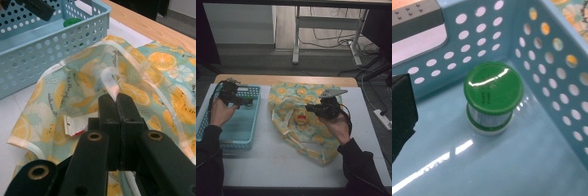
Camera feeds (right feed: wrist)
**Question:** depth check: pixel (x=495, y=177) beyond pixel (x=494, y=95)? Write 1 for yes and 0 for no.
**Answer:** 1

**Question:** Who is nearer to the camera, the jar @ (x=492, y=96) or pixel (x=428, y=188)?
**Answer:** jar @ (x=492, y=96)

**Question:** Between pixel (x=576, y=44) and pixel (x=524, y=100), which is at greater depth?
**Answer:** pixel (x=524, y=100)

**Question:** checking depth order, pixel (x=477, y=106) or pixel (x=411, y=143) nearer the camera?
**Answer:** pixel (x=477, y=106)

